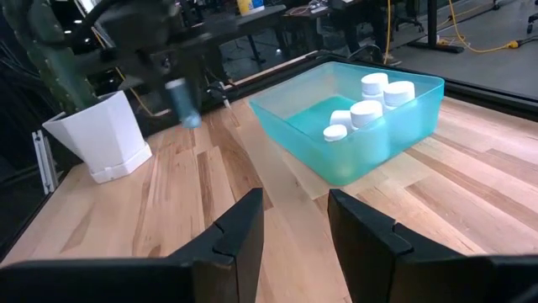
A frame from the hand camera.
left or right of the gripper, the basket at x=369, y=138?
right
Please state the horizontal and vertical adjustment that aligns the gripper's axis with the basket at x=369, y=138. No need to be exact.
right by 10 centimeters, down by 4 centimeters
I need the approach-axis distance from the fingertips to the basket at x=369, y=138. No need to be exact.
20 centimeters
